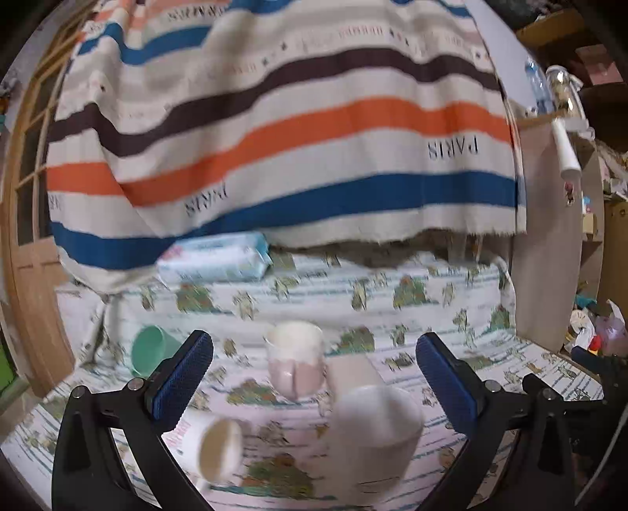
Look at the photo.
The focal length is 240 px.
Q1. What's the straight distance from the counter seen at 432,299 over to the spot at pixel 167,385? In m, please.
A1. About 0.470 m

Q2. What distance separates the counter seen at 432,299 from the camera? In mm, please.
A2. About 435 mm

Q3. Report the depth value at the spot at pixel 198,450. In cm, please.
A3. About 14.4 cm

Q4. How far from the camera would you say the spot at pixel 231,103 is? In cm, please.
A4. About 39.1 cm

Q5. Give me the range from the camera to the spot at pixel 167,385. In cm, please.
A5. About 6.5 cm

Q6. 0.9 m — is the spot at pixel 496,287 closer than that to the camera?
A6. Yes

